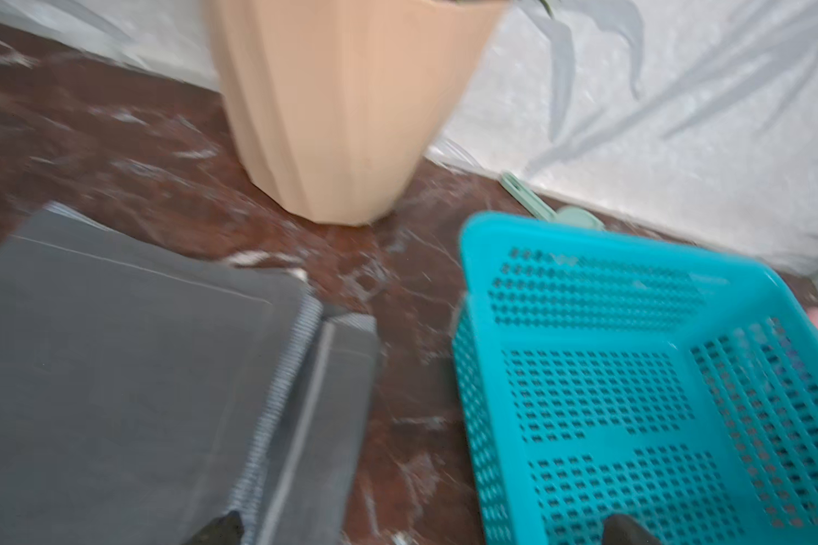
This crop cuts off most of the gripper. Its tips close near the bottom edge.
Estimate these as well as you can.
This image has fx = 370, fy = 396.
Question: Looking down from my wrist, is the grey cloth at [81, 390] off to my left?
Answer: Yes

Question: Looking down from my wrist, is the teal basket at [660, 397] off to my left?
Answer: No

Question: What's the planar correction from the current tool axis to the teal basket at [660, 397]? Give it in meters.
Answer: 0.247 meters to the right, then 0.144 meters down

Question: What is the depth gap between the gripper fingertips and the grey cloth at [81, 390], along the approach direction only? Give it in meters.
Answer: 0.104 meters

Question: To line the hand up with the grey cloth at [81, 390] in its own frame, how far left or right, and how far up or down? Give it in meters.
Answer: 0.186 meters to the left, then 0.034 meters down

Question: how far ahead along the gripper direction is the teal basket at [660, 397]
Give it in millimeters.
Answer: 241 millimeters

